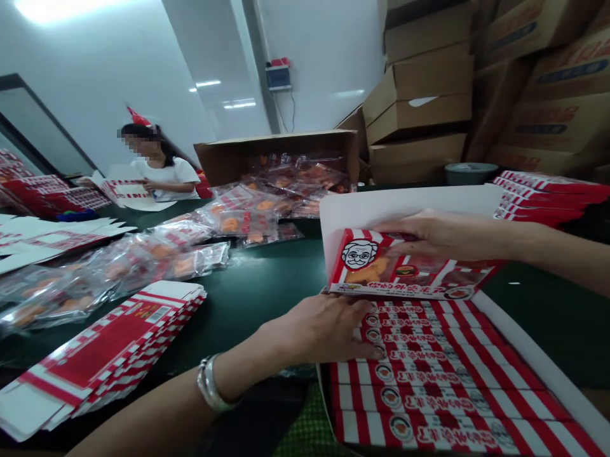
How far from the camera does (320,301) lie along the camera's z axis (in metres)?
0.246

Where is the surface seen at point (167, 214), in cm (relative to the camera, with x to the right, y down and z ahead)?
(-91.7, -12.6, 134.8)

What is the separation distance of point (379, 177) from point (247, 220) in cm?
105.8

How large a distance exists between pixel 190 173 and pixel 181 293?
4.346 ft

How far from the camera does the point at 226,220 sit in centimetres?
75.2

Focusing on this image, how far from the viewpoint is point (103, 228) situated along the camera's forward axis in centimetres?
98.6

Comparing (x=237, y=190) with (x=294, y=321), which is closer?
(x=294, y=321)

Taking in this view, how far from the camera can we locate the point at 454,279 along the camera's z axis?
293 millimetres

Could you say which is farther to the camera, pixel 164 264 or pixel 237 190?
pixel 237 190

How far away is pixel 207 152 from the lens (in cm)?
81.1

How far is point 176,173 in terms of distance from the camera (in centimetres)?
137.5

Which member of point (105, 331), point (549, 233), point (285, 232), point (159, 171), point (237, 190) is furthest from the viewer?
point (159, 171)

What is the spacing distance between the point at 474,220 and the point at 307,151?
3.647 ft

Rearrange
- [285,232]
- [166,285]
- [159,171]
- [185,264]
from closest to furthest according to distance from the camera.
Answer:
1. [166,285]
2. [185,264]
3. [285,232]
4. [159,171]

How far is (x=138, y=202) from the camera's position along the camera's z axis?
133.7 cm

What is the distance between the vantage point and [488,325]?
0.256 metres

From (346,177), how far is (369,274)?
85.6 centimetres

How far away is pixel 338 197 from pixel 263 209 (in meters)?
0.580

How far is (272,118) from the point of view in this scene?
5.656 ft

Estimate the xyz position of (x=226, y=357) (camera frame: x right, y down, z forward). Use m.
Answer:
(-0.076, 0.167, 0.197)

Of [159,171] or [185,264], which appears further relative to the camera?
[159,171]

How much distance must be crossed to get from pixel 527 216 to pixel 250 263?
788 mm

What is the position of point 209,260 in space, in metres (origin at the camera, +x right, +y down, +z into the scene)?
(-0.290, 0.130, 0.613)
